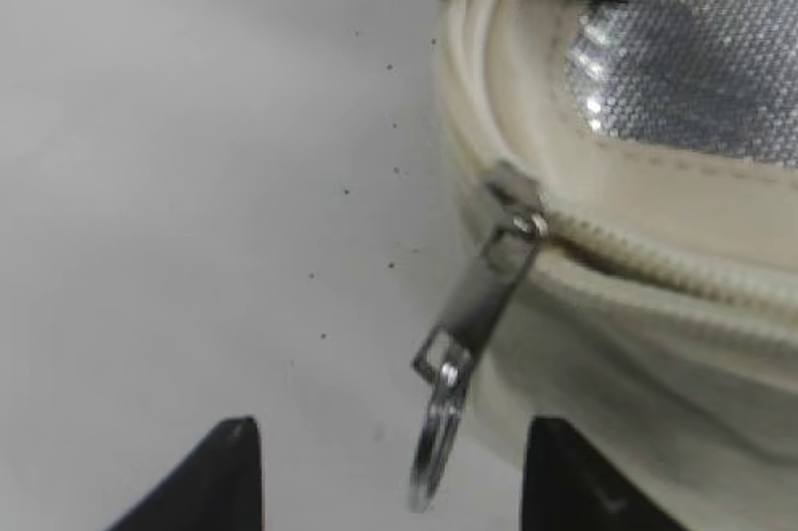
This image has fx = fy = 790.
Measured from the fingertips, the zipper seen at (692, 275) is 5 centimetres away.
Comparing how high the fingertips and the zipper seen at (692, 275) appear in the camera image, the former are lower.
